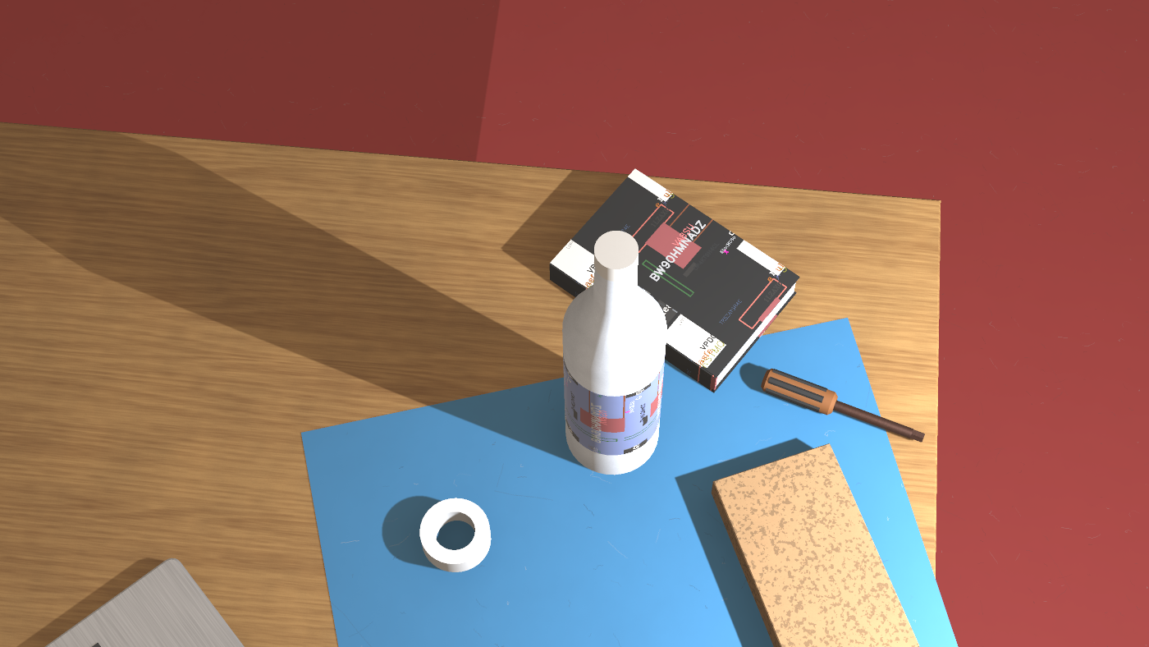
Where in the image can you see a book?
(685, 276)

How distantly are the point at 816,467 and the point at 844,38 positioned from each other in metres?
1.362

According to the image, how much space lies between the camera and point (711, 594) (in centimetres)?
143.3

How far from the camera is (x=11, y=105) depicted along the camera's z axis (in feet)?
8.689

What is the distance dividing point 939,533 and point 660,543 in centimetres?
97.3

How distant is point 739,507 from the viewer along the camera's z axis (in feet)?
4.719

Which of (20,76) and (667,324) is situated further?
(20,76)

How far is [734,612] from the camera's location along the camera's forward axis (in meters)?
1.426

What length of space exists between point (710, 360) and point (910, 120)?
48.46 inches

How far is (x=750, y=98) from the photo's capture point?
2.643 meters

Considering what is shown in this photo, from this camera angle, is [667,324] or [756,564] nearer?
[756,564]

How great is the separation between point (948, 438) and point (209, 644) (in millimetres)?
1257

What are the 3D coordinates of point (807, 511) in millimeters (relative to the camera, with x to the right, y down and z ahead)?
(182, 147, 1436)

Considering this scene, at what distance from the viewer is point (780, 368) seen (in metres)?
1.522

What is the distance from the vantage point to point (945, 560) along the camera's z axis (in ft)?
7.610

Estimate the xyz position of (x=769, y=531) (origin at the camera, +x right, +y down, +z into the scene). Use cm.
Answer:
(15.2, 16.2, 142.9)

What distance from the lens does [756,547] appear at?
4.668 ft

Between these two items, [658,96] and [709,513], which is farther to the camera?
[658,96]
